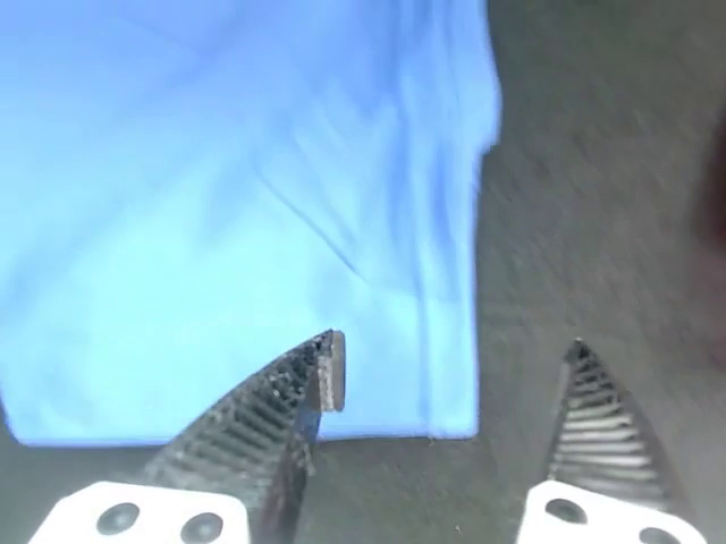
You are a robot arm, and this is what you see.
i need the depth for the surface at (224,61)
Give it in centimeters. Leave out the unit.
18.3
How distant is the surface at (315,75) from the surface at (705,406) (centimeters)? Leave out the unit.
19.2
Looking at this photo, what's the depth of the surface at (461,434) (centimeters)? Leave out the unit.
21.0
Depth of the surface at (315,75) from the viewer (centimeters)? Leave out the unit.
18.2
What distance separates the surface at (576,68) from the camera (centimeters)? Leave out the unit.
17.4
